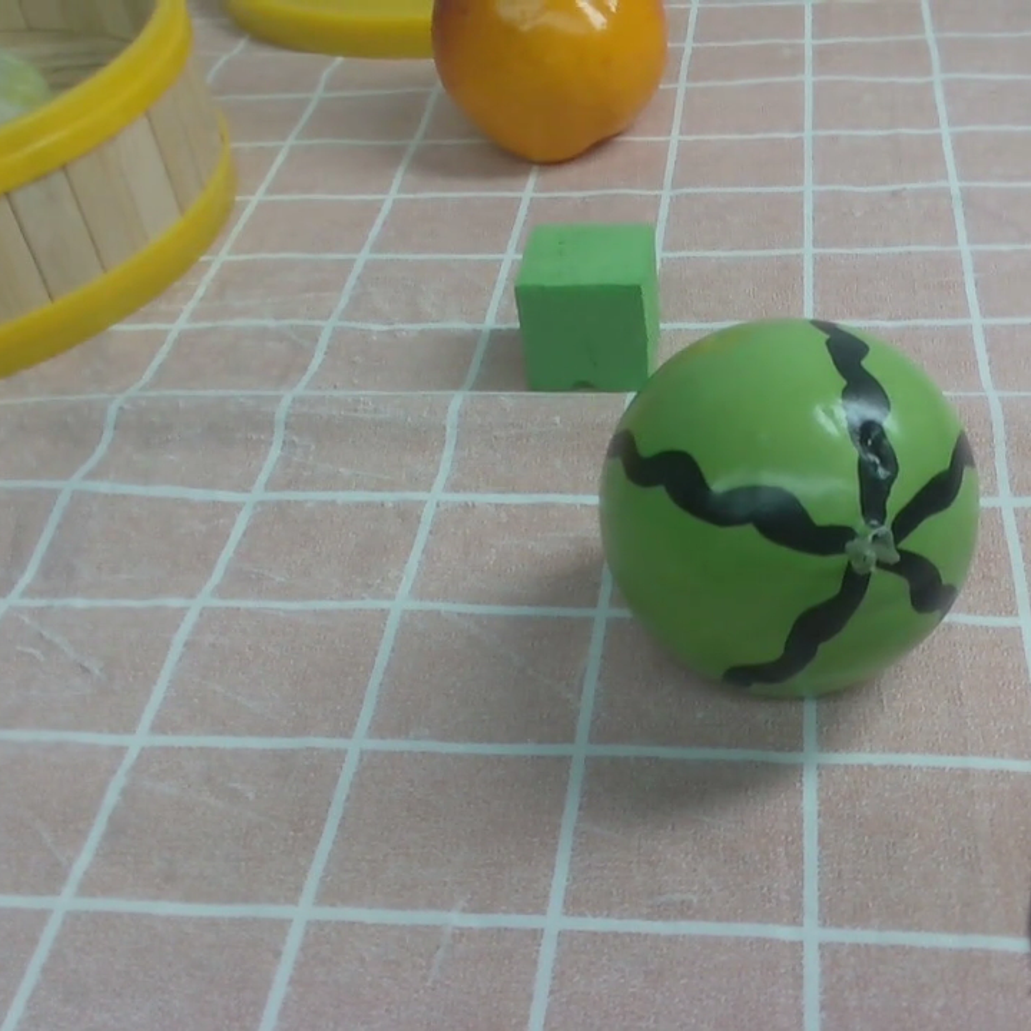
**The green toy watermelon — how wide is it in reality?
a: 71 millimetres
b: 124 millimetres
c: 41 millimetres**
a

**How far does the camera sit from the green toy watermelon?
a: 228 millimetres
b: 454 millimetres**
a

